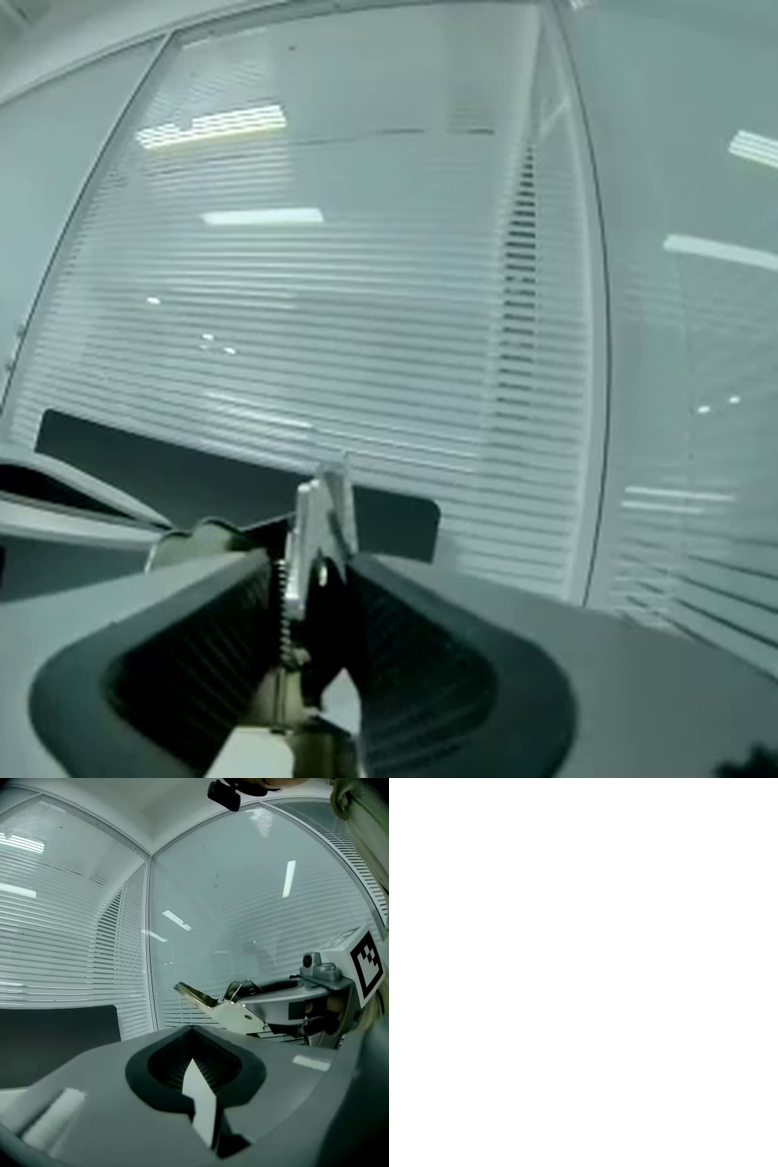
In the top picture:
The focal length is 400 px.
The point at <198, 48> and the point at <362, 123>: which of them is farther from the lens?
The point at <198, 48>.

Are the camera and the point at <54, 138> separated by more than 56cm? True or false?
True.

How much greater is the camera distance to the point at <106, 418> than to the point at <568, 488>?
10.6cm.

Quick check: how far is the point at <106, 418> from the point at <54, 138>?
112.7cm.

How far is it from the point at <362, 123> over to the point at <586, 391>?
65.8cm.

